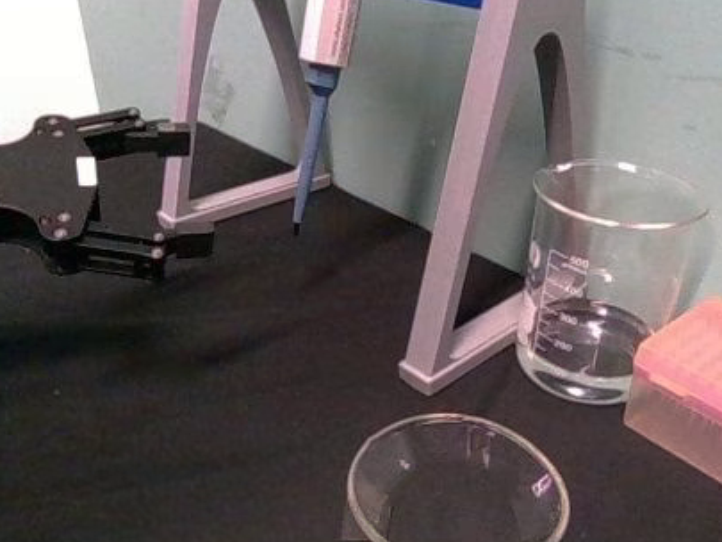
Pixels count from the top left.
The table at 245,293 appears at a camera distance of 19.7 inches.
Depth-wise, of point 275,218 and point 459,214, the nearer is point 459,214.
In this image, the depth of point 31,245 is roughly 13.5 inches.
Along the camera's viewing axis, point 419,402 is 15.7 inches out.
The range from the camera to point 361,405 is 15.5 inches.
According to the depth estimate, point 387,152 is 24.0 inches from the camera.
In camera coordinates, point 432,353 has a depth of 15.6 inches.
